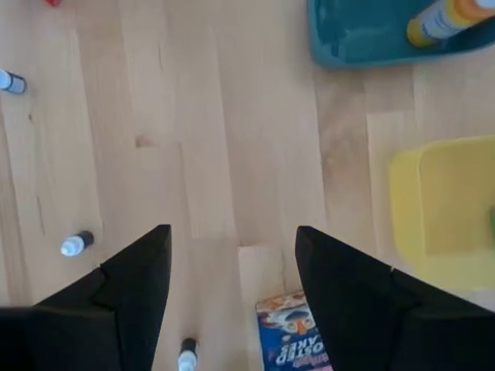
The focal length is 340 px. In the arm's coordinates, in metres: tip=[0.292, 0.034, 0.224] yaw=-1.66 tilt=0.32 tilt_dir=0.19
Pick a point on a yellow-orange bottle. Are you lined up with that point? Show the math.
Yellow-orange bottle: pixel (451, 15)
Going straight down, the gripper lands at: (237, 189)
Gap right in the picture: about 0.166 m
Gap up in the picture: about 0.143 m
Picture right, in the arm's axes = (cos(yaw), sin(yaw)) = (cos(-1.66), sin(-1.66)) = (-0.089, -0.996)
Picture up, in the arm's axes = (-sin(yaw), cos(yaw)) = (0.996, -0.089)
Move = gap right * picture right + gap up * picture up = 0.166 * (-0.089, -0.996) + 0.143 * (0.996, -0.089) = (0.128, -0.178) m
New position = tip + move = (0.292, 0.034) + (0.128, -0.178) = (0.420, -0.144) m
Distance to move = sqrt(0.128^2 + (-0.178)^2) = 0.219 m
Lined up (within 0.02 m)? 0.219 >= 0.02, so no
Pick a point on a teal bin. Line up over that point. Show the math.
Teal bin: pixel (357, 27)
Going straight down, the gripper lands at: (237, 189)
Gap right in the picture: about 0.115 m
Gap up in the picture: about 0.160 m
Picture right, in the arm's axes = (cos(yaw), sin(yaw)) = (cos(-1.66), sin(-1.66)) = (-0.089, -0.996)
Picture up, in the arm's axes = (-sin(yaw), cos(yaw)) = (0.996, -0.089)
Move = gap right * picture right + gap up * picture up = 0.115 * (-0.089, -0.996) + 0.160 * (0.996, -0.089) = (0.149, -0.129) m
New position = tip + move = (0.292, 0.034) + (0.149, -0.129) = (0.441, -0.095) m
Distance to move = sqrt(0.149^2 + (-0.129)^2) = 0.197 m
Lined up already (within 0.02 m)? 0.197 >= 0.02, so no
